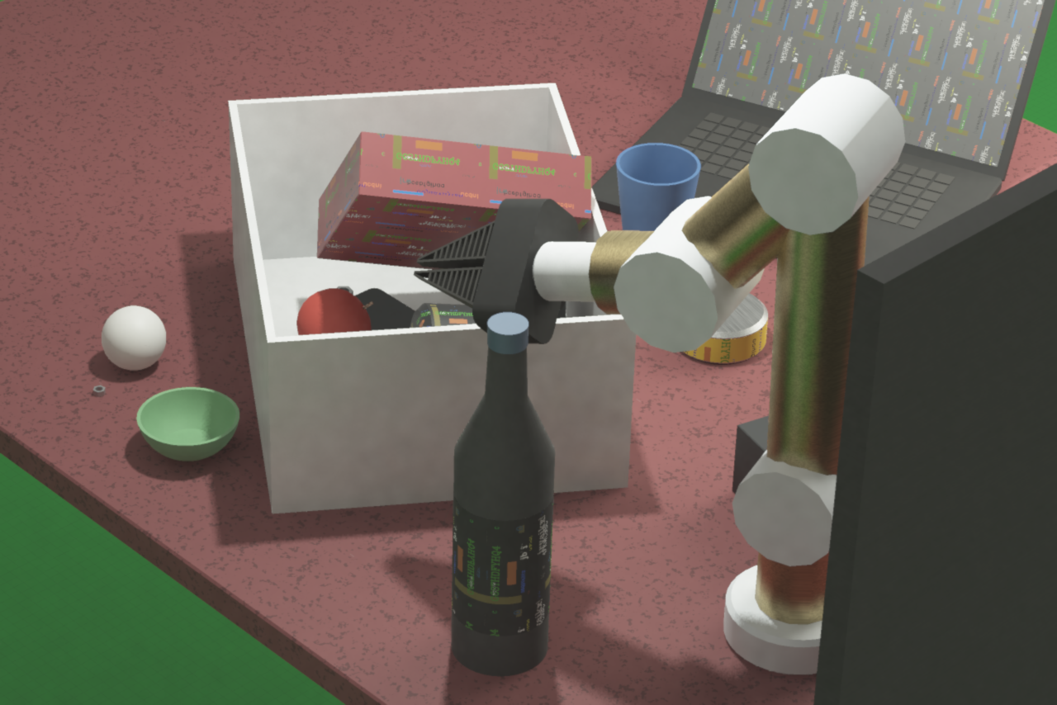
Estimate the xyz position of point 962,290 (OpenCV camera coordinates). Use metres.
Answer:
(0.256, -0.036, 1.806)

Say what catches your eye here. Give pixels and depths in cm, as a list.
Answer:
- ball (134,338): 266.5 cm
- bottle (503,517): 227.9 cm

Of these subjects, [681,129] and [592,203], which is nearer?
[592,203]

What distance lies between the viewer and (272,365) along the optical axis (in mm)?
2450

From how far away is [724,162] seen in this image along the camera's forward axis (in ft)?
9.877

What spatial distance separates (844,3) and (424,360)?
2.626 ft

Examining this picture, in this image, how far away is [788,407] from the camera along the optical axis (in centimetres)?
226.8

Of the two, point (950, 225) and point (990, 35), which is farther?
point (990, 35)

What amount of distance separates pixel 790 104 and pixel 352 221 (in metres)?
0.642

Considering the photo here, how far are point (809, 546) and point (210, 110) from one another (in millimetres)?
1033

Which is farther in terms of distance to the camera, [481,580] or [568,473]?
[568,473]

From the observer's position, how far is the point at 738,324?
272.6 cm

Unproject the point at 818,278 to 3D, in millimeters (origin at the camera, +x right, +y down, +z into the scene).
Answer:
(209, -53, 2198)

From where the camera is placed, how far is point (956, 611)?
1972 millimetres

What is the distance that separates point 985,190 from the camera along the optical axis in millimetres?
2980

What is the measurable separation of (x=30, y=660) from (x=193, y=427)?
116.8 cm

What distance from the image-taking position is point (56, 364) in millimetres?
2706

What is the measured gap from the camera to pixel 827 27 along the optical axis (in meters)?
3.070
